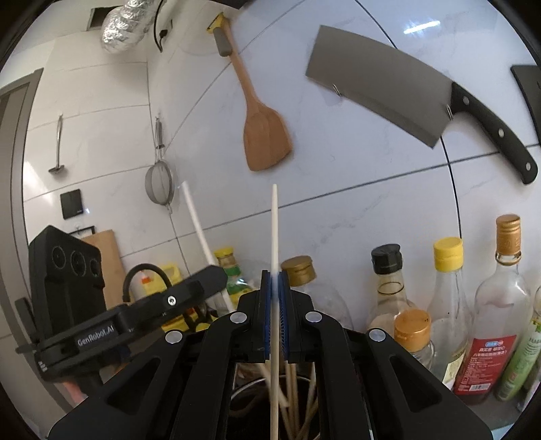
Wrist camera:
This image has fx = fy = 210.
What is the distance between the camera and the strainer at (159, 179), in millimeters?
582 millimeters
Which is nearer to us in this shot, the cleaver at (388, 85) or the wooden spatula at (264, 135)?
the cleaver
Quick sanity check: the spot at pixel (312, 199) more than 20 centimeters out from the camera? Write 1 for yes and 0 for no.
1
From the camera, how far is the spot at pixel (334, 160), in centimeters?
23.9 centimeters
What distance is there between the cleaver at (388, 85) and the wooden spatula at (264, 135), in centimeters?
19.2 centimeters
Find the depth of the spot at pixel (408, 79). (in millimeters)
134 millimeters
